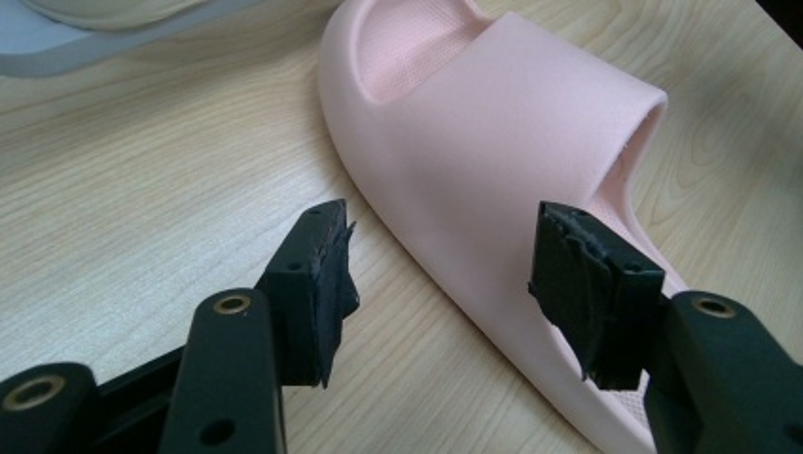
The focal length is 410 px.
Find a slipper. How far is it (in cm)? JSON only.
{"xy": [485, 123], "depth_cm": 14.7}
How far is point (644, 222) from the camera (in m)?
0.24
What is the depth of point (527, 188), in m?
0.14
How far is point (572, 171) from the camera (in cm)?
13.4
